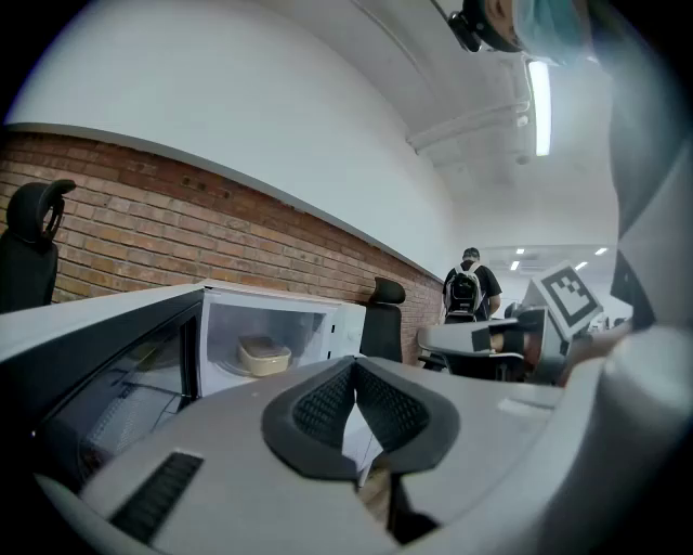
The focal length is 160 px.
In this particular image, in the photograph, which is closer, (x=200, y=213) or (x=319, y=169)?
(x=200, y=213)

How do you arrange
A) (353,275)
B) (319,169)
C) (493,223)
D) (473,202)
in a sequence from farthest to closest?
(473,202)
(493,223)
(353,275)
(319,169)

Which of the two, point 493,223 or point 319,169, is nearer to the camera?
point 319,169

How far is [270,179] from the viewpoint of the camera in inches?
23.77

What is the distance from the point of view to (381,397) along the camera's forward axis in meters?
0.075

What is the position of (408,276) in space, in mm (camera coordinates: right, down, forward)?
(654, -1, 1674)

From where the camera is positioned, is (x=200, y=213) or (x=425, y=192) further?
(x=425, y=192)

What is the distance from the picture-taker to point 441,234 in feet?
6.706

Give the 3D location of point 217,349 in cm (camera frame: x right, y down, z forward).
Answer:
(-38.7, 21.6, 38.7)

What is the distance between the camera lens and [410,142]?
1.548 metres

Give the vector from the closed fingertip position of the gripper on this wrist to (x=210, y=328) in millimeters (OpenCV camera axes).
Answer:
(-456, 117, 321)

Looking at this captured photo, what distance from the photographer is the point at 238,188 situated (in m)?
0.631

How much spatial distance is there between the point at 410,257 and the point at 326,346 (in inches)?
48.92

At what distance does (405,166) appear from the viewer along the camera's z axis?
140.5cm

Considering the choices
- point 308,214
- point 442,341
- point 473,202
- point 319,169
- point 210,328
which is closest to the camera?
point 442,341

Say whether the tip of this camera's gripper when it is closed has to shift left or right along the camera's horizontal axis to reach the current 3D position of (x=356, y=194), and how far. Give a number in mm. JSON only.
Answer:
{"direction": "right", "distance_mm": 51}

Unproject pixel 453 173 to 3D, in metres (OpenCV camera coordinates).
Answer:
(1.641, -1.601, 2.024)

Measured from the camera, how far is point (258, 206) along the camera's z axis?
70.3 cm

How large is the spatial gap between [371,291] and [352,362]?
1.186 metres

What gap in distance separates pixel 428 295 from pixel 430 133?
2.019 meters

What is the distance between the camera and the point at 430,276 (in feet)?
6.904

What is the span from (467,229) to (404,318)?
2.111 metres

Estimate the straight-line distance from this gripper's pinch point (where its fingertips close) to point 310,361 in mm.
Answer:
426

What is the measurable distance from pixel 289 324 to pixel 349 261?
630 mm

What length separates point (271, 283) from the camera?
76.0cm

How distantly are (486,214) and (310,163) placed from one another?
2.990 meters

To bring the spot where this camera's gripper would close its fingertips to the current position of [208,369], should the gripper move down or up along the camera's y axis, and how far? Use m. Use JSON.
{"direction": "down", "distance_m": 0.163}
